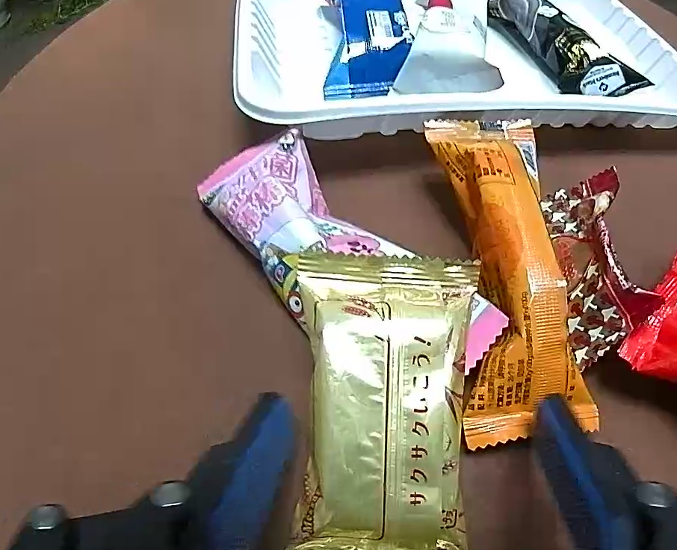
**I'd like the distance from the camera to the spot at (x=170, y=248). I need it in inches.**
6.8 in, roughly.

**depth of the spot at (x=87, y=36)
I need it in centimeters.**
I'd estimate 28.1 cm.

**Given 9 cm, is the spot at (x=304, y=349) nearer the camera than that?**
no

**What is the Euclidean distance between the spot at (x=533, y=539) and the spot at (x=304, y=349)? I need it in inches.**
Estimated: 3.7 in.

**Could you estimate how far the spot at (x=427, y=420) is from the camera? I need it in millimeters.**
That's 111 mm.

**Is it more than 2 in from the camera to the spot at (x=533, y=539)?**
yes

